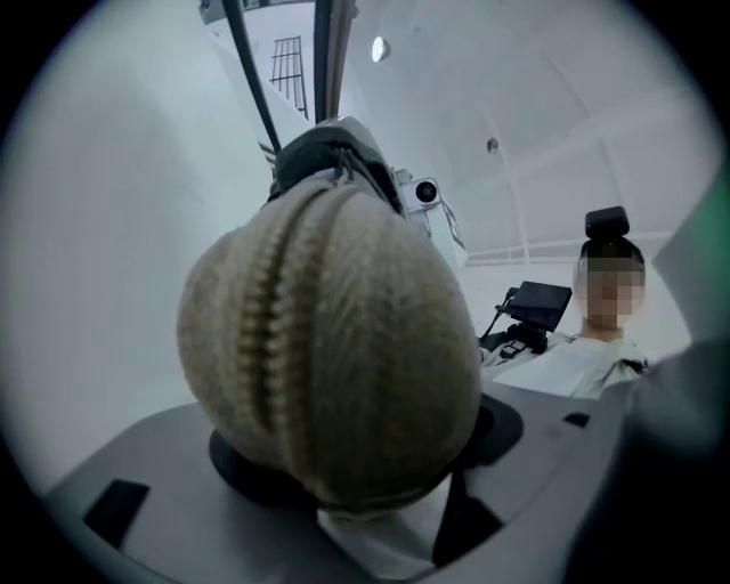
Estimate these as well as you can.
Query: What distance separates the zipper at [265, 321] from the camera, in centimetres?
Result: 4.6 centimetres or so.
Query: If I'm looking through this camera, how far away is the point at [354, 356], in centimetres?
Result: Looks like 4.7 centimetres.
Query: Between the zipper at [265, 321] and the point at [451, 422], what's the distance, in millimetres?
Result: I'd say 67 millimetres.
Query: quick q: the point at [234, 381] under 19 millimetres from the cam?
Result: no
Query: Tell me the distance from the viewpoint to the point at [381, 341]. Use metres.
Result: Looks like 0.048 metres.
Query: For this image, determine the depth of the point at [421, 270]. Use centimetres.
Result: Around 5.5 centimetres.
